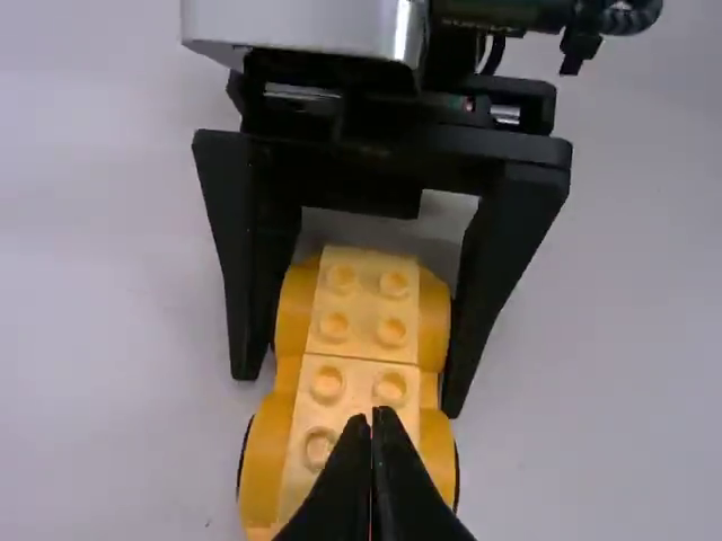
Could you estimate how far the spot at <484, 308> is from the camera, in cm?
13.0 cm.
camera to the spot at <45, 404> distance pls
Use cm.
The camera is 14.7 cm from the spot at <45, 404>.
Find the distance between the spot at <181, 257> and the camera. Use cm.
Somewhere near 18.4 cm.
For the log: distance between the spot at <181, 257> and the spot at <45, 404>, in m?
Close to 0.070 m.
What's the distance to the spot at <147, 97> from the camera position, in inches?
Its depth is about 9.5 in.
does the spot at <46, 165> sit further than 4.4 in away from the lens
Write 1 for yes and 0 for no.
1
